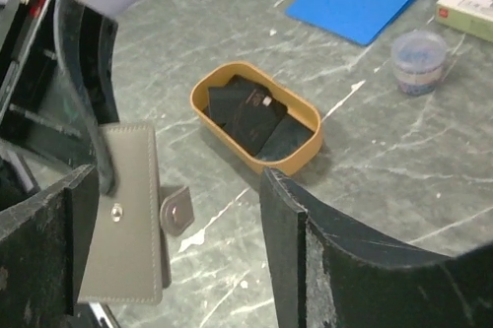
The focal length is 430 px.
how far left or right do the fingers have to go to be in line with the orange tray @ (303, 110)
5.6 inches to the right
How far in front of the end effector tip, along its axis, is the orange tray @ (303, 110)?
11.1 inches
